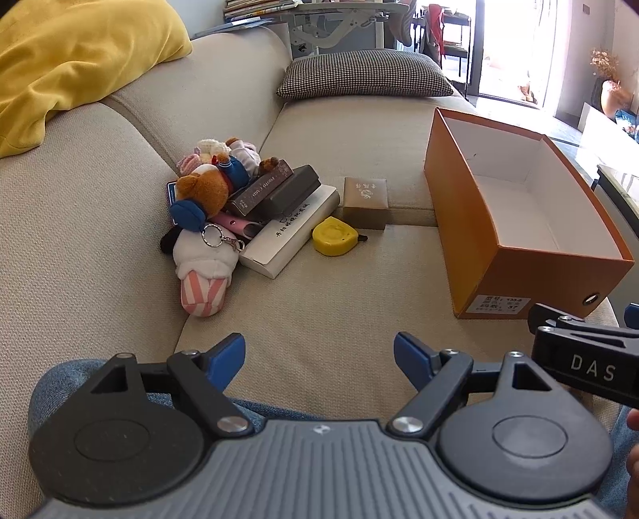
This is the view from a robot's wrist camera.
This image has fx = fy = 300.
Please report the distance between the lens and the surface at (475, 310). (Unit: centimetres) roughly 28.7 centimetres
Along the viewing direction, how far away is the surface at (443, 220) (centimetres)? roughly 36.8 centimetres
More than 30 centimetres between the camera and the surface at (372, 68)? yes
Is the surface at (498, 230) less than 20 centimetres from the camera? no
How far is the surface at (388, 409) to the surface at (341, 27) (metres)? roughly 1.500 metres
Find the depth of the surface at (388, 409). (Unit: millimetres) roughly 254 millimetres
